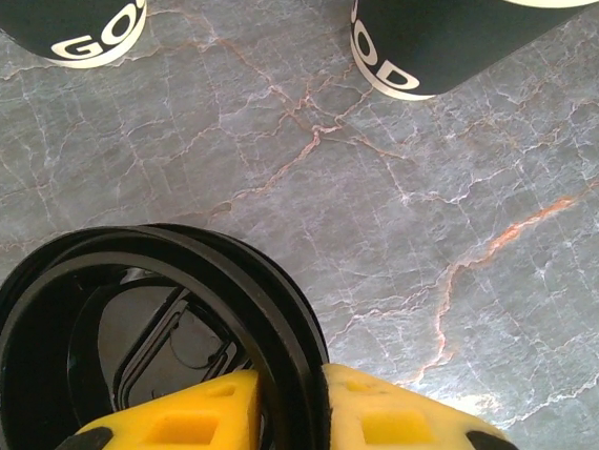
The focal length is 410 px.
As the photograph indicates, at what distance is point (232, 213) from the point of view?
7.54 inches

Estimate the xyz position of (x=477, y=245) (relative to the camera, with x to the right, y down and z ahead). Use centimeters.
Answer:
(8.8, 1.0, 20.6)

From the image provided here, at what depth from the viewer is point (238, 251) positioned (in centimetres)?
9.4

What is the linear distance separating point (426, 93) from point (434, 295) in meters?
0.095

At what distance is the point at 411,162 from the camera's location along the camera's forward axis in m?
0.205

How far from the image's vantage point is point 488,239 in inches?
8.15

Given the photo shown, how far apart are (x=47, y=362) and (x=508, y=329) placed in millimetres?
197

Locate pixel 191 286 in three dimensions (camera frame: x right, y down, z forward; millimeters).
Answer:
(-21, 12, 81)

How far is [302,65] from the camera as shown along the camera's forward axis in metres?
0.202

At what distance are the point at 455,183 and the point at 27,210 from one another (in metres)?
0.201

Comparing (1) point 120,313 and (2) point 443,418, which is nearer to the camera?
(2) point 443,418

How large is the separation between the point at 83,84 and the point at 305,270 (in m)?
0.134

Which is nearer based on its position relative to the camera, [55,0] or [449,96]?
[55,0]

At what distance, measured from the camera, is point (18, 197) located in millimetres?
179

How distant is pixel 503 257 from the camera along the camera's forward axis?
0.680 ft

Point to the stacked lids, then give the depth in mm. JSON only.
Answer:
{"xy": [79, 249], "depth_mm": 91}

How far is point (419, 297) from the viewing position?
20.0cm

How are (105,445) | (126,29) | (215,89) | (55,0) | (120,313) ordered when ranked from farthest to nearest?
(215,89), (126,29), (55,0), (120,313), (105,445)
